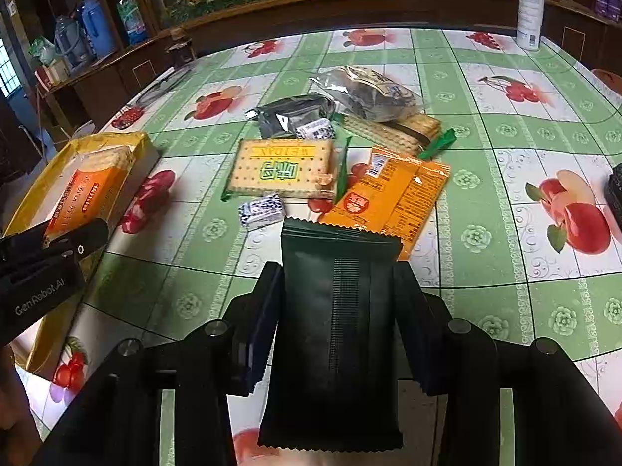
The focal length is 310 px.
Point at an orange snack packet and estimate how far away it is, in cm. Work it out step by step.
Position in the image: (397, 192)
Opposite edges: (358, 180), (428, 215)
Apparent span = sqrt((428 - 358)**2 + (215 - 180)**2) = 78 px
Physical span ~ 5.7 cm
Depth = focal length * physical span / apparent span = 310 * 5.7 / 78 = 22.7 cm
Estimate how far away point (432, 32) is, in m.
0.481
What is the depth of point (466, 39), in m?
0.452
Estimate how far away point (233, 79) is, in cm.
45.2
